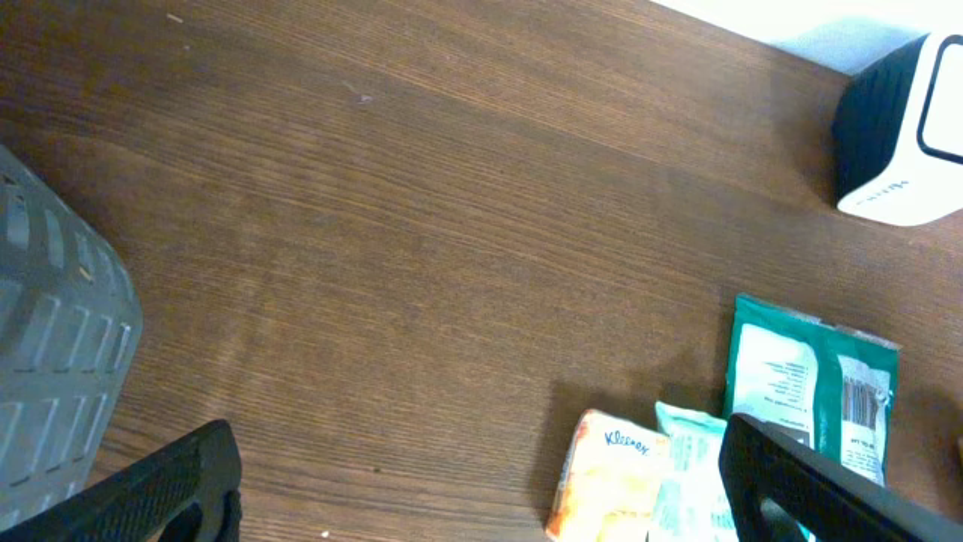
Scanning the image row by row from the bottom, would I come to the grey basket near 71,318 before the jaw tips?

No.

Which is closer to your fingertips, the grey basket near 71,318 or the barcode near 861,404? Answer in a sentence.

The jaws are nearer to one of the grey basket near 71,318 and the barcode near 861,404, namely the grey basket.

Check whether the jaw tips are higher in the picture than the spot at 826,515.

Yes.

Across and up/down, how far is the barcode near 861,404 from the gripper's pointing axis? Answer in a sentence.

The sideways and vertical offset from the gripper's axis to the barcode near 861,404 is 0.269 m to the right and 0.163 m down.

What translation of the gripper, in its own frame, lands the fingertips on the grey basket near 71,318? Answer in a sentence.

Measured from the fingertips in the gripper's own frame, the grey basket near 71,318 lies 0.158 m to the left, 0.026 m down and 0.088 m forward.

